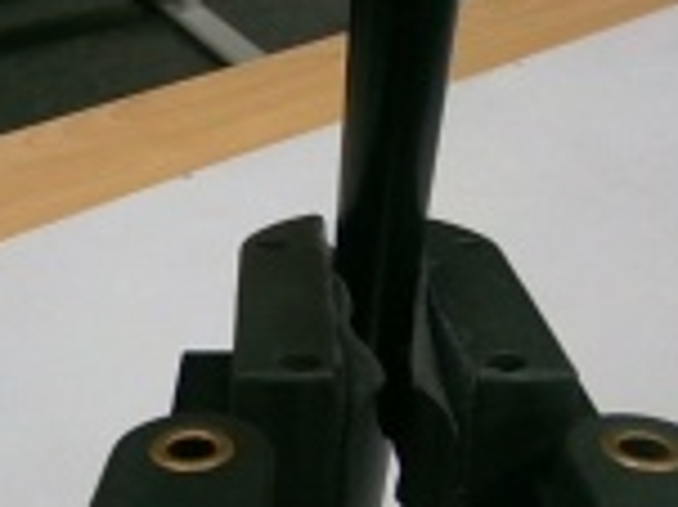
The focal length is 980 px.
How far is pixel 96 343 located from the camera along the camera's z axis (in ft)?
1.099

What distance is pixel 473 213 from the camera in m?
0.413

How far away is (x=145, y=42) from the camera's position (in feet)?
6.041

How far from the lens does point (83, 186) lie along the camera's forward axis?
43.5cm

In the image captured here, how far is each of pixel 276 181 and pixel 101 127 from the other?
109 millimetres

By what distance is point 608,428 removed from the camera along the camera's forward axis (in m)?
0.080

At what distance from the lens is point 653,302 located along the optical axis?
378 millimetres

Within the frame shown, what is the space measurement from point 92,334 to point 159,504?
0.280m

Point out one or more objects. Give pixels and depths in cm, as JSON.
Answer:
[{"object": "black pen", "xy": [388, 74], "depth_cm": 8.9}]

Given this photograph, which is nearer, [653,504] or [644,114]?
[653,504]

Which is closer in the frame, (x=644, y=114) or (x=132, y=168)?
(x=132, y=168)

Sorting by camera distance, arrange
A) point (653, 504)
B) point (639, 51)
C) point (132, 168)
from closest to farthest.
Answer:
point (653, 504) < point (132, 168) < point (639, 51)

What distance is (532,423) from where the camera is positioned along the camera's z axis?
0.083 meters

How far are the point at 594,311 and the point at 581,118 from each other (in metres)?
0.143

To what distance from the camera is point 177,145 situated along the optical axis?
466 millimetres

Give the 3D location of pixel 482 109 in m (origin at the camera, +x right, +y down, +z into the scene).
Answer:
(0.068, -0.068, 0.480)

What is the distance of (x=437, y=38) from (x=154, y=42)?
1.830m

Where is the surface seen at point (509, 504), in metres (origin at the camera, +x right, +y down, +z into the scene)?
(0.015, 0.022, 0.085)
